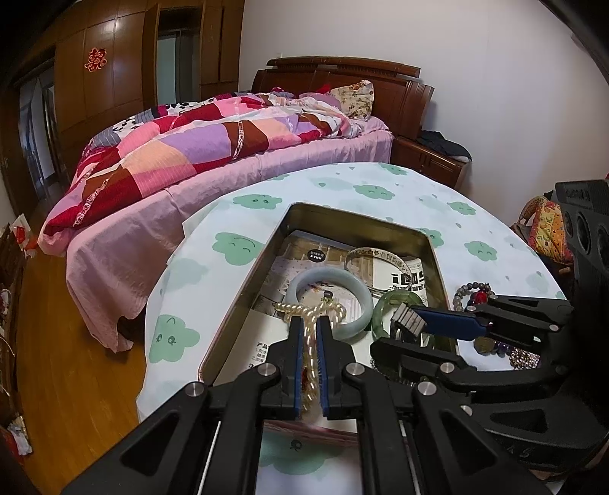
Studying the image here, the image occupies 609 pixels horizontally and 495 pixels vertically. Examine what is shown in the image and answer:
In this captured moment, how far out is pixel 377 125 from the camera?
1.438m

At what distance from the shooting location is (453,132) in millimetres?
1363

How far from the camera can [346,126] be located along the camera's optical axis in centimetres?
117.8

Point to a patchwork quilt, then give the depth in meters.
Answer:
(198, 149), 0.685 meters

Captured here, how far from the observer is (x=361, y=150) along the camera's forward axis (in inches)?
48.65

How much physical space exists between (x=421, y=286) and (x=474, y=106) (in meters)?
1.883

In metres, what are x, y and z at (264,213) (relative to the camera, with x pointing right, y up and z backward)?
(-0.053, 0.062, -0.285)

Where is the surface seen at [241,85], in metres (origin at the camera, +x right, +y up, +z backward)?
(-0.964, 2.604, -2.616)

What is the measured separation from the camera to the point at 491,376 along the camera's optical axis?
67 millimetres

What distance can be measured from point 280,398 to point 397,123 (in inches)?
73.78

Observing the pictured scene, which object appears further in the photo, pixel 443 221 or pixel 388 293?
pixel 443 221

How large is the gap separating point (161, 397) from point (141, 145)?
0.957 metres

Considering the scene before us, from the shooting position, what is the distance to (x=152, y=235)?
1.998ft

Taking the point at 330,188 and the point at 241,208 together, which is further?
the point at 330,188

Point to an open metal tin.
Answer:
[289,225]

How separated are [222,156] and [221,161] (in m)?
0.018

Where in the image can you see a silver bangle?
[381,255]

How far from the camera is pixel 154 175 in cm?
58.9

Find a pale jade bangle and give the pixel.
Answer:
(358, 286)

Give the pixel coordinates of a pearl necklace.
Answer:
(310,345)

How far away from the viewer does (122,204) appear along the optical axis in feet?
1.737

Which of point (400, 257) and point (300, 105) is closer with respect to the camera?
point (400, 257)

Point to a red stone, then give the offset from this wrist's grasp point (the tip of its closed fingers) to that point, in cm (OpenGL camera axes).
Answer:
(482,297), offset (18.8, -0.2, -6.7)
